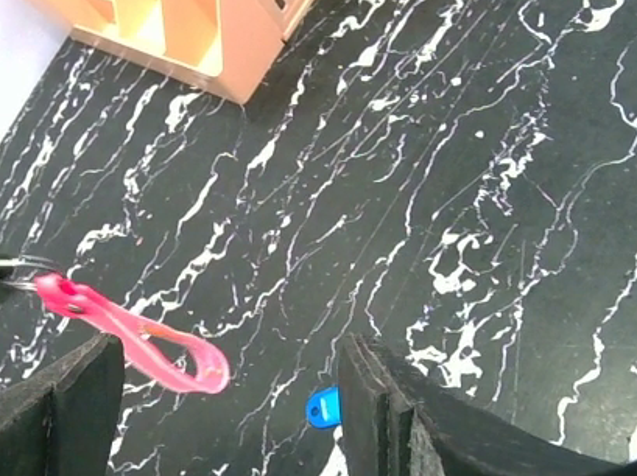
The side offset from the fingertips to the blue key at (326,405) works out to 0.05 metres right.
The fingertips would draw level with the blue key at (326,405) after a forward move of 0.10 metres.
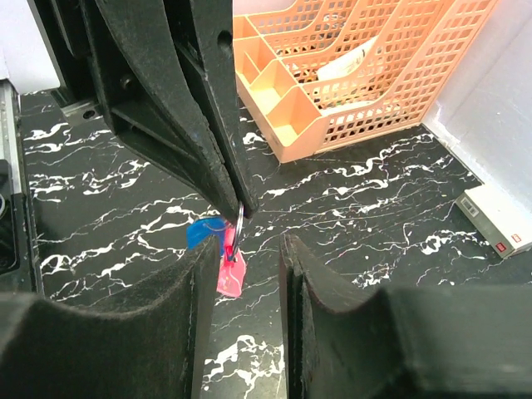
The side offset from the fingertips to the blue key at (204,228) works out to 0.02 metres left.
